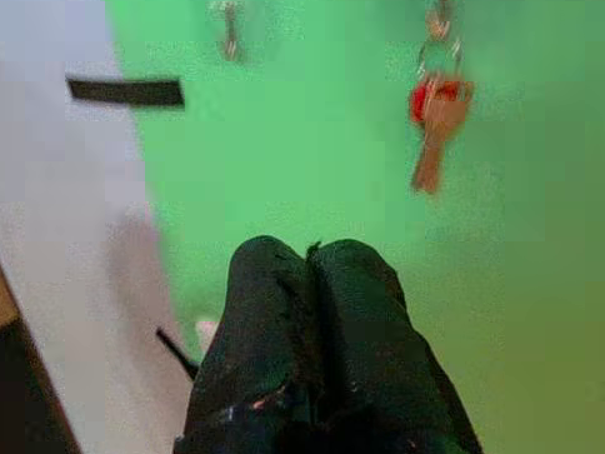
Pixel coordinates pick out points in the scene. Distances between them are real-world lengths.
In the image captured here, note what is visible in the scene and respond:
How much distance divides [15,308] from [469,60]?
2.005 feet

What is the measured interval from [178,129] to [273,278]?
0.833 ft

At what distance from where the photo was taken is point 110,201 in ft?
1.28

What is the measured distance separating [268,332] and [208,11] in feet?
0.76

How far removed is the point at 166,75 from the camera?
294mm

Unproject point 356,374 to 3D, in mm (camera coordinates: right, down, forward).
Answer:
(7, 18, 64)

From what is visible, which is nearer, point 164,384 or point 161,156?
point 161,156

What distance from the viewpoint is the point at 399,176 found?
9.49 inches

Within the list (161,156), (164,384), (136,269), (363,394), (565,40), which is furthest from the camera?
(164,384)

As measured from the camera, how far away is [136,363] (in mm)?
489

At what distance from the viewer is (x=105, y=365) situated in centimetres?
53.8

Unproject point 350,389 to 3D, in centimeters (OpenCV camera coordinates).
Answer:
(0.6, 2.0, 6.3)

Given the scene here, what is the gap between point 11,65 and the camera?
1.274 ft

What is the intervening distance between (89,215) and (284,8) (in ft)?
0.89

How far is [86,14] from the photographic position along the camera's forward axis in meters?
0.31

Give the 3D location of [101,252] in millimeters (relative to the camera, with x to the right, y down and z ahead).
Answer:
(-178, 22, 432)

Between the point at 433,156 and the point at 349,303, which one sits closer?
the point at 349,303

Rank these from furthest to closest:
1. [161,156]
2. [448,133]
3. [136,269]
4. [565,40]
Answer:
[136,269]
[161,156]
[448,133]
[565,40]

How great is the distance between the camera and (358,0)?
0.21 m

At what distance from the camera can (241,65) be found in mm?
259

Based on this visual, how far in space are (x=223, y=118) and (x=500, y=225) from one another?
0.16m

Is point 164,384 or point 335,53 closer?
point 335,53

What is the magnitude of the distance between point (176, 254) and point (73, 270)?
0.18 meters
